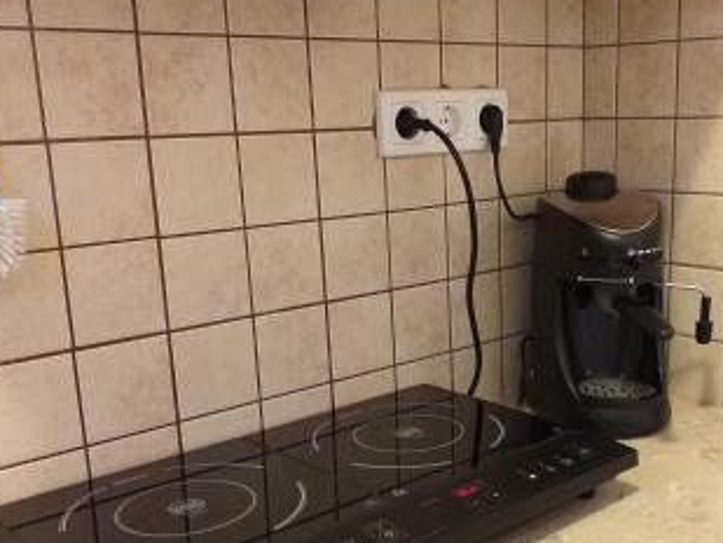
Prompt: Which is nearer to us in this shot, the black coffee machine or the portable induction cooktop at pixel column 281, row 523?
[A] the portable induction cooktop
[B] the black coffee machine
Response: A

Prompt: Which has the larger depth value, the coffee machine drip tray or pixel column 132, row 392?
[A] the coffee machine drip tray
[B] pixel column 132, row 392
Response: A

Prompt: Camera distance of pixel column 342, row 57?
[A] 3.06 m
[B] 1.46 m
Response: B

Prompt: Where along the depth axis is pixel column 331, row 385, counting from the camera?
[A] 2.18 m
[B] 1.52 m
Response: B

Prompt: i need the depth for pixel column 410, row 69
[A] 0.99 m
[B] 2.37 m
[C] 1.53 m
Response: C

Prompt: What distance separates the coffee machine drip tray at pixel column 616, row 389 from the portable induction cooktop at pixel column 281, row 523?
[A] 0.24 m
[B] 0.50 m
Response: B

